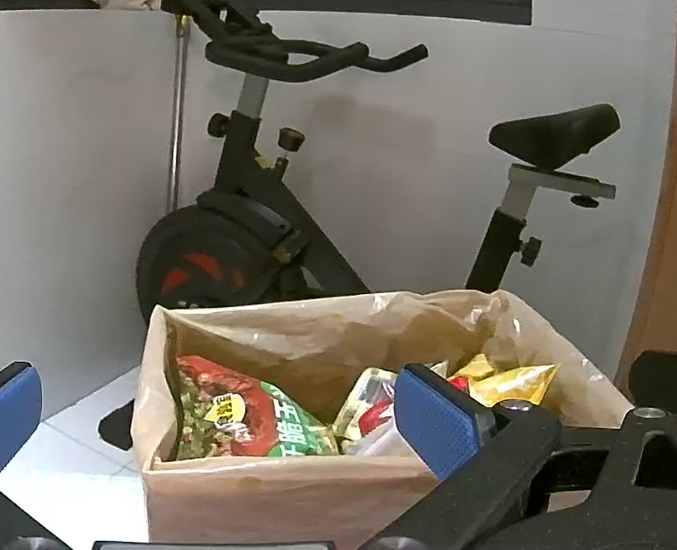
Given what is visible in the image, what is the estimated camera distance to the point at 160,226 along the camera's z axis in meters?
1.407

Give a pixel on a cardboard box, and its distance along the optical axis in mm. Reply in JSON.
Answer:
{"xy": [278, 501], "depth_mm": 288}

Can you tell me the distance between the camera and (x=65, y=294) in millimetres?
1360

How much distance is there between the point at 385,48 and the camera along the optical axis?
4.426 feet

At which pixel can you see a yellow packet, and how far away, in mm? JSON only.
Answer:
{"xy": [518, 381], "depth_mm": 417}

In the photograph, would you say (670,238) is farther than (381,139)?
No

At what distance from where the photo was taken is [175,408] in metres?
0.348

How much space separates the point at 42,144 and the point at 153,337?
0.991 metres

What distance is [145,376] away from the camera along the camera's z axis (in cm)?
37.3

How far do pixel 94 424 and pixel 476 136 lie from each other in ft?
3.759

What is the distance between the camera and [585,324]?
4.426 ft

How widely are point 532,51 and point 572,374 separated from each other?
3.273 ft

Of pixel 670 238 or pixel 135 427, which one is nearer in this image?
pixel 135 427

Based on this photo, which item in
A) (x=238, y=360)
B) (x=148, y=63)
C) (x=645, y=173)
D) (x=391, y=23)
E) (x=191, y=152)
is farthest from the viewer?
(x=191, y=152)

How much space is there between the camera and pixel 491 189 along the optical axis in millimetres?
1351

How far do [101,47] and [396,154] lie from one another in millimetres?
745

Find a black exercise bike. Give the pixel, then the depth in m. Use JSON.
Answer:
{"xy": [286, 204], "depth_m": 1.267}

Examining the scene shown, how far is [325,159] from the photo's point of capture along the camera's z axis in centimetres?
150.9

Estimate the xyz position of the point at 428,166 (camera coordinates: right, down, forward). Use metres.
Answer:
(0.210, -0.244, 1.397)

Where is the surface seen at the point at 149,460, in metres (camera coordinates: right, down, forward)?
(-0.094, 0.098, 0.300)
